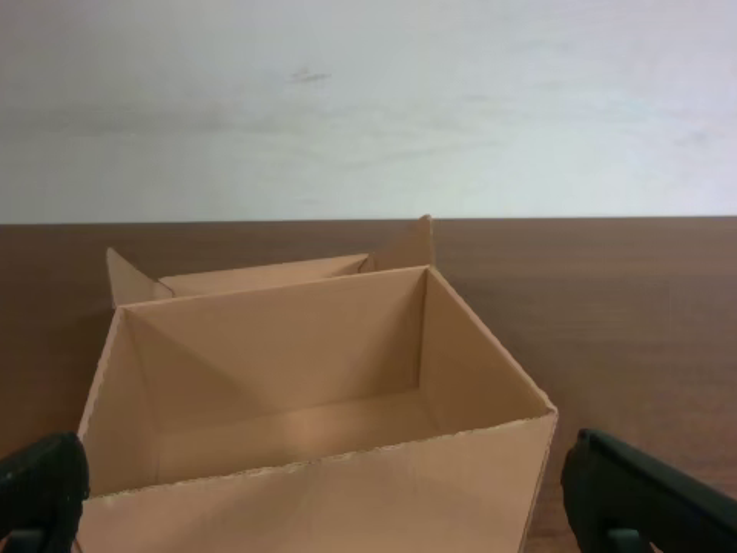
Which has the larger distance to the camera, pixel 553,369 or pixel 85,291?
pixel 85,291
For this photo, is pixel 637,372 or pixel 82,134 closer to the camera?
pixel 637,372
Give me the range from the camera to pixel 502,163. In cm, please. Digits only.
61.2
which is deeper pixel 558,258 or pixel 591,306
pixel 558,258
